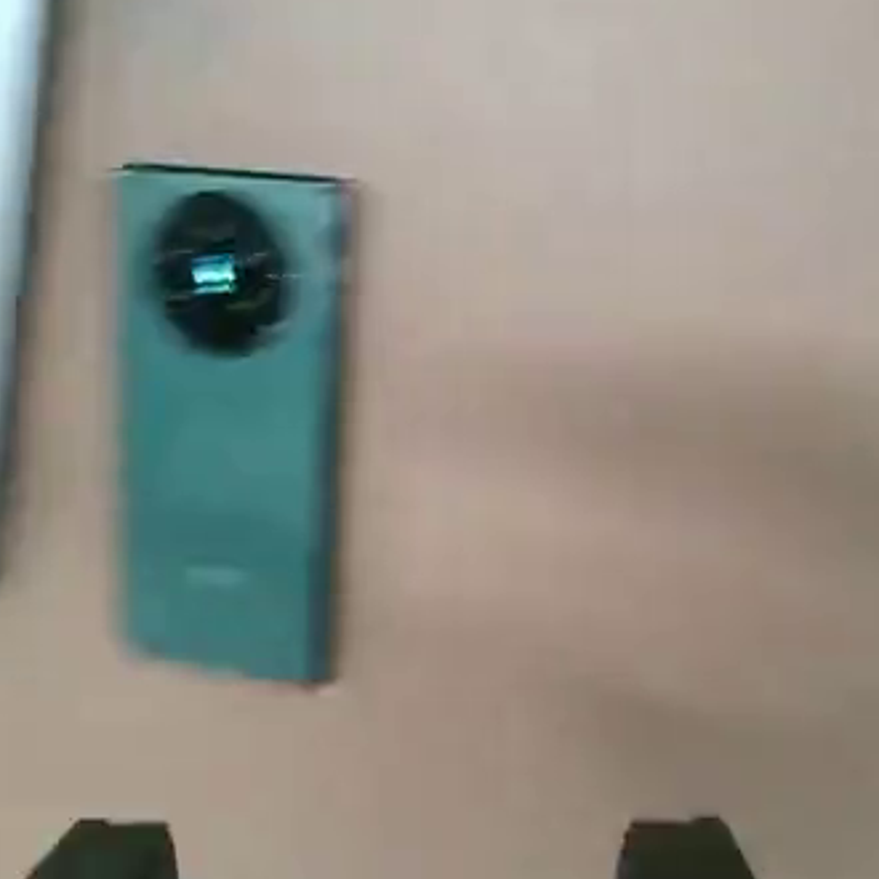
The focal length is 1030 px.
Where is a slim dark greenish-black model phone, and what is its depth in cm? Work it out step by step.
Location: (230, 254)
Edge pixels: (216, 666), (234, 173)
Span in the image = sqrt((234 - 216)^2 + (666 - 173)^2) = 493 px
True span: about 15.3 cm
Depth = focal length * true span / span in the image = 1030 * 15.3 / 493 = 32.0 cm
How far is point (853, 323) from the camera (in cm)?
27.7
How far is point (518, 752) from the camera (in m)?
0.33
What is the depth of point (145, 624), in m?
0.34
